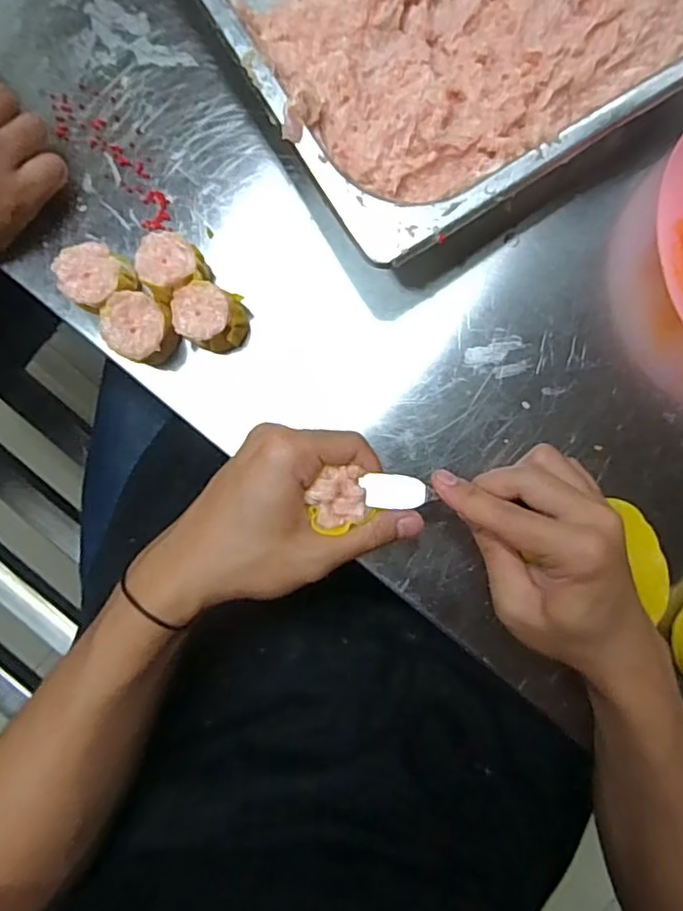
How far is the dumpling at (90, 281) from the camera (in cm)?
35.9
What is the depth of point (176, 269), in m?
0.34
